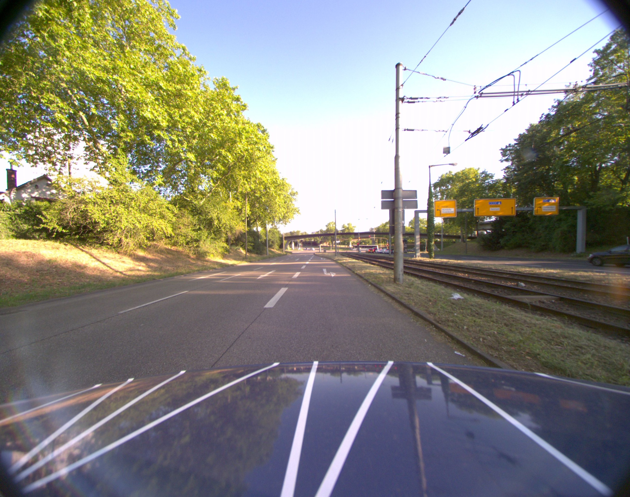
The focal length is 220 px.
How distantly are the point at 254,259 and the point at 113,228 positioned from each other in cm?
2130

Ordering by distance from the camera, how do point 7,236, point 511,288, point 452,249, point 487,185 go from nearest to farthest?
point 511,288 → point 7,236 → point 487,185 → point 452,249

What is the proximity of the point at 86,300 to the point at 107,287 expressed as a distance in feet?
7.32

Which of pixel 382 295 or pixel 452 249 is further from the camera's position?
pixel 452 249

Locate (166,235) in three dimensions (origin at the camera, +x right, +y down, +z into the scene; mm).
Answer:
(-11925, -1214, 17635)

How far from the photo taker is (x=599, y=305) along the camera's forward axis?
6.04 metres

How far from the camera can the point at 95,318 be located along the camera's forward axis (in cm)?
592

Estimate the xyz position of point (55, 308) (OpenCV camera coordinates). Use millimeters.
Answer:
(-8494, 1875, 7203)

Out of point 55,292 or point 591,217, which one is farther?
point 591,217

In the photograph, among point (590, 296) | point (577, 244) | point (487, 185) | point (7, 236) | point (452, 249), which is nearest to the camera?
point (590, 296)

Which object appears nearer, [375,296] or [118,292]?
[375,296]

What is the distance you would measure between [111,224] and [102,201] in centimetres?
158

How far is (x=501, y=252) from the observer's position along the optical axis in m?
37.1

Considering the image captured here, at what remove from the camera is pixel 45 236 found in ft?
53.8

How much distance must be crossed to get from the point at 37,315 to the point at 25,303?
157 cm

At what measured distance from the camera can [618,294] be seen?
7171 mm

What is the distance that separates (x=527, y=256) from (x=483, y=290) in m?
31.3

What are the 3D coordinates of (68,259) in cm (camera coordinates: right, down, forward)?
(-1397, 45, 1246)

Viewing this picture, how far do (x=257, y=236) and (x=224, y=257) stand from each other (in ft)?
57.2

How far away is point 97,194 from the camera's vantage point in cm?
1473

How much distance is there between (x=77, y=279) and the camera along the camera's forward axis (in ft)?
35.6

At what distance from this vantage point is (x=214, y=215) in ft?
80.0

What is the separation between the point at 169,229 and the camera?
15906mm
